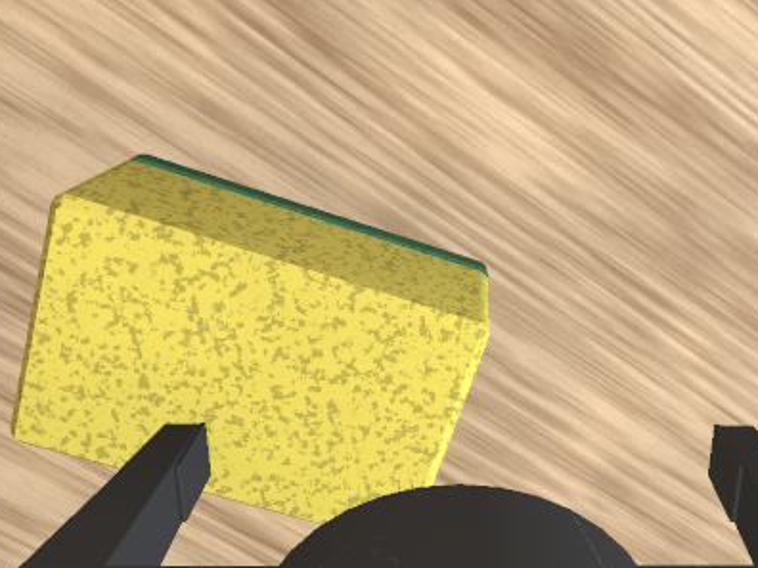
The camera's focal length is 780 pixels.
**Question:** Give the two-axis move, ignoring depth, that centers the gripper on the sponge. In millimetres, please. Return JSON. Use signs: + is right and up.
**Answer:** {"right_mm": -43, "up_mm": 25}

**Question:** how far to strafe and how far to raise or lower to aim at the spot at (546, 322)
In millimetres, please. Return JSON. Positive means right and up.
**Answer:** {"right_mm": 21, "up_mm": 10}

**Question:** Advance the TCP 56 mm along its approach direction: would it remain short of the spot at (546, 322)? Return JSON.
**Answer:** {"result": false}

